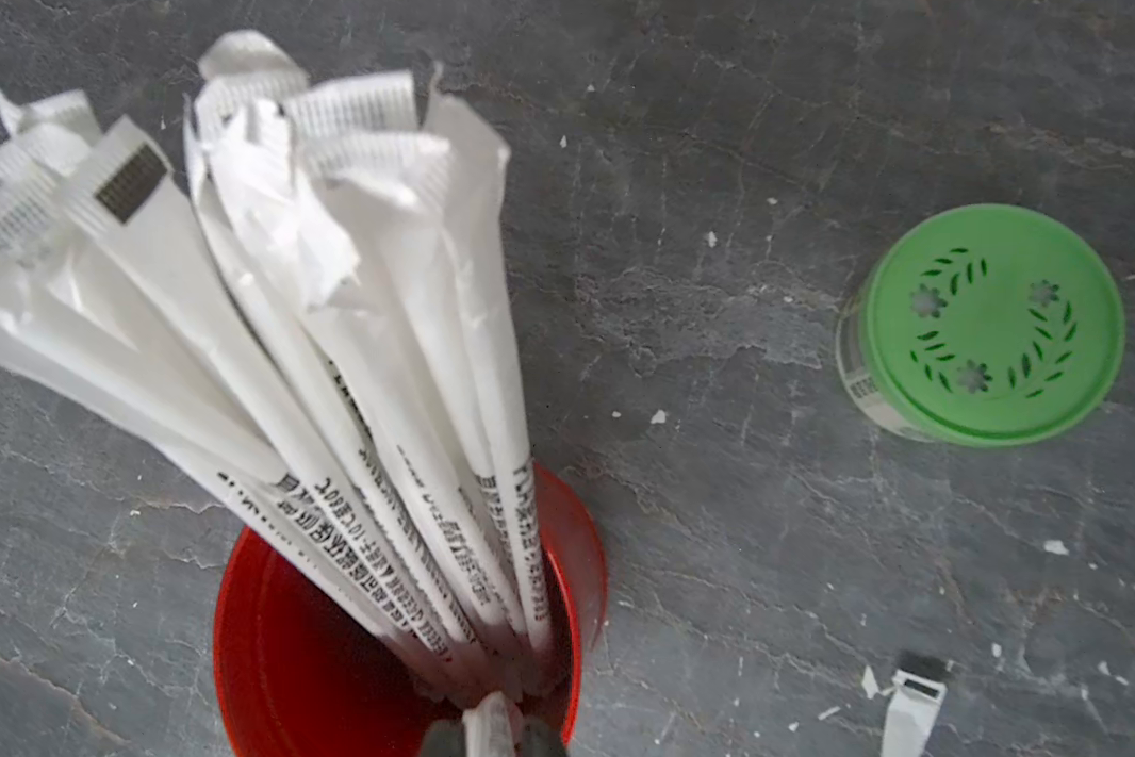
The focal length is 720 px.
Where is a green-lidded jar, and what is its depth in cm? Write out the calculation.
Position in the image: (983, 314)
Opposite edges: (980, 204), (980, 446)
Span in pixels = 446 − 204 = 242 px
Actual span ≈ 6.7 cm
Depth = focal length × actual span ÷ span in pixels = 720 × 6.7 ÷ 242 = 19.9 cm
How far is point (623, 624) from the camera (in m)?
0.27
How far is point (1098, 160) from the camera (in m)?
0.25
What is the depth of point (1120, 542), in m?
0.24
